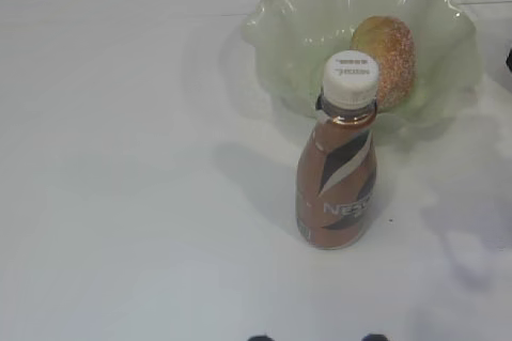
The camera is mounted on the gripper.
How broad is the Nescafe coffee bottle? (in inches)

1.8 inches

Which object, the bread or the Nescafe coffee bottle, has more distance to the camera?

the bread

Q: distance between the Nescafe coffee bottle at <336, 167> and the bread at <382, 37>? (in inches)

7.6 inches

